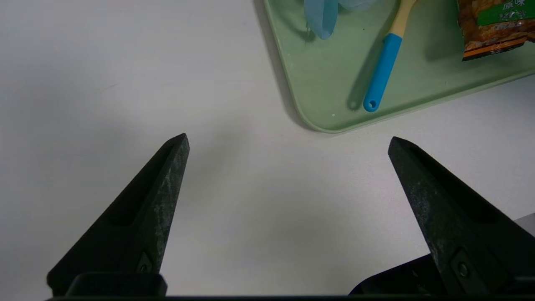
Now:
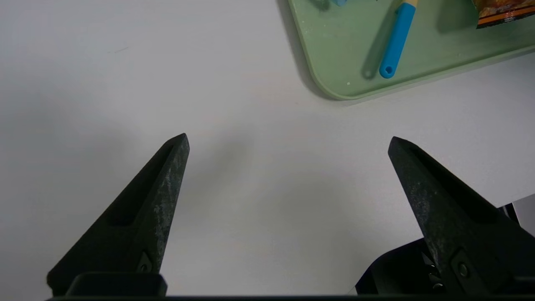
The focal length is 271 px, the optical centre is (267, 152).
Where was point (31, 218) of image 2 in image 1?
[28, 250]
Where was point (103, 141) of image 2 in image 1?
[93, 176]
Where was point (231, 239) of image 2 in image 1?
[217, 268]
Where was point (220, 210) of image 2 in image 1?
[205, 240]
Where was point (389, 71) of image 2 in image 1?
[373, 105]
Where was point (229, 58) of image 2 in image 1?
[214, 92]
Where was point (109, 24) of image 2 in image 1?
[96, 61]
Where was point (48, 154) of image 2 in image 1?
[41, 189]
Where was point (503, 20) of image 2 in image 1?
[489, 52]
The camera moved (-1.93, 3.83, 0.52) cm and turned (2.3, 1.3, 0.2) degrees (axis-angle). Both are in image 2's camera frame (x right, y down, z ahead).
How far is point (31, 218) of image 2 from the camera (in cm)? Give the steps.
In image 1: (28, 250)
Lens distortion: small
Without the rotation = (28, 250) rotated by (-2.3, -1.3, -0.2) degrees = (13, 266)
Shift in y = 266 − 218 = 48 px
Pixels from centre = 266 − 152 = 114 px
Depth = (focal length × move down − pixels from centre × move ahead) / shift = (271 × 3.83 − 114 × 0.52) / 48 = (1037.93 − 59.28) / 48 = 978.65 / 48 = 20.4 cm
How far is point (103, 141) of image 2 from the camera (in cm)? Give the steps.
In image 1: (93, 176)
Lens distortion: small
Without the rotation = (93, 176) rotated by (-2.3, -1.3, -0.2) degrees = (83, 188)
Shift in y = 188 − 141 = 47 px
Pixels from centre = 188 − 152 = 36 px
Depth = (focal length × move down − pixels from centre × move ahead) / shift = (271 × 3.83 − 36 × 0.52) / 47 = (1037.93 − 18.72) / 47 = 1019.21 / 47 = 21.7 cm
